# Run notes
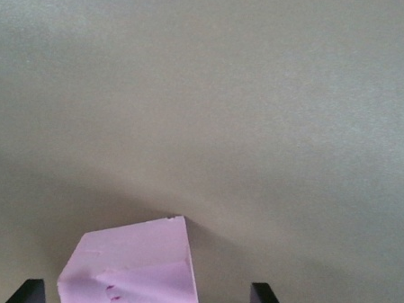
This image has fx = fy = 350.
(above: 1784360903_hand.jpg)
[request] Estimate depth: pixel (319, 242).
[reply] approx. 222 mm
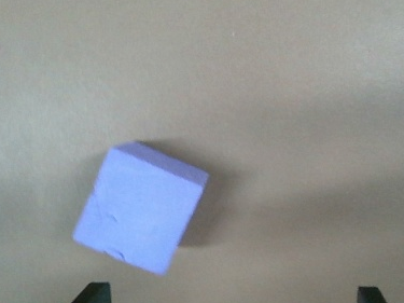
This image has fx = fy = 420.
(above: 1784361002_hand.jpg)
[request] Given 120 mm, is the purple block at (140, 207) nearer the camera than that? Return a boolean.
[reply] false
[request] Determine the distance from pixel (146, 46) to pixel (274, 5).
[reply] approx. 96 mm
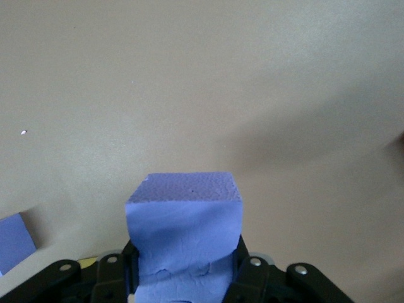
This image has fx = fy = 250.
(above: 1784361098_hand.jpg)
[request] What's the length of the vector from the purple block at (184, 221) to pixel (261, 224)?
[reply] approx. 232 mm
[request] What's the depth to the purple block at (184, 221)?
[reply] approx. 126 mm
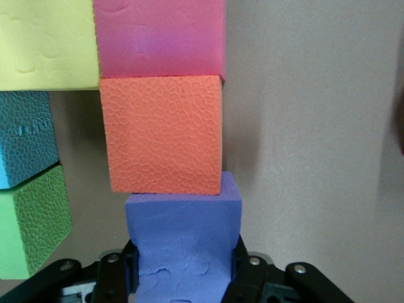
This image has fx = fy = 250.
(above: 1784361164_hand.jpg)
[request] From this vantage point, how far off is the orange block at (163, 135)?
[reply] approx. 120 mm
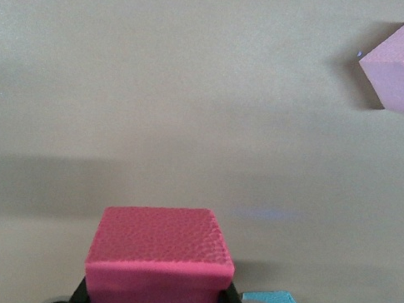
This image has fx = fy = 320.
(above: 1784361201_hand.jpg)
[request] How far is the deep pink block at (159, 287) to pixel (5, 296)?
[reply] approx. 313 mm
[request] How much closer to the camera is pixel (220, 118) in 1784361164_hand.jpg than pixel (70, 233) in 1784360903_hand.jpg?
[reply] 89 mm
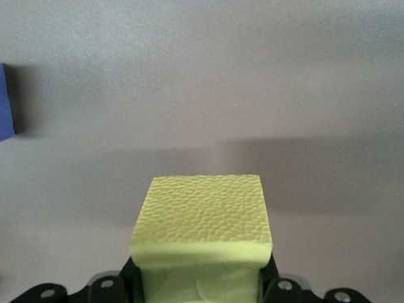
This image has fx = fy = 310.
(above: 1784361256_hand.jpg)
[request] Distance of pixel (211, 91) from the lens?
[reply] approx. 244 mm
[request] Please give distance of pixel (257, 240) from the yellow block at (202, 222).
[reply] approx. 26 mm
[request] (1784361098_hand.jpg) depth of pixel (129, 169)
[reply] approx. 330 mm
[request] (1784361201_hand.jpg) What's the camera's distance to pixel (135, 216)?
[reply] approx. 156 mm
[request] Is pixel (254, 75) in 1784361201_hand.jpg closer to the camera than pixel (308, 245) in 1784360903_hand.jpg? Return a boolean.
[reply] false
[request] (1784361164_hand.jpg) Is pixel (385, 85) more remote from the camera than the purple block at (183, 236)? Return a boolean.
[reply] true
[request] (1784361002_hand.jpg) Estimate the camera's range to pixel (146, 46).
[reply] approx. 304 mm
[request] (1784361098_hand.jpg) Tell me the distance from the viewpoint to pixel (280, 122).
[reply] approx. 308 mm
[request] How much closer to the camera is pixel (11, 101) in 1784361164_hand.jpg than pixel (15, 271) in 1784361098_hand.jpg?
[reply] 223 mm
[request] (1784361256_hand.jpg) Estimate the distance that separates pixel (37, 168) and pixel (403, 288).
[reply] approx. 360 mm
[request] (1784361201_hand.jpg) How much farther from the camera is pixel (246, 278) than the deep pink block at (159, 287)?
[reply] approx. 260 mm
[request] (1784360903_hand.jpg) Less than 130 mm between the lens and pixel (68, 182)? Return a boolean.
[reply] false
